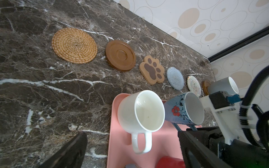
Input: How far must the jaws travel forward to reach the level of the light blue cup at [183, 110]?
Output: 11.6 cm.
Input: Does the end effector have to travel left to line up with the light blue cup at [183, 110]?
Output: No.
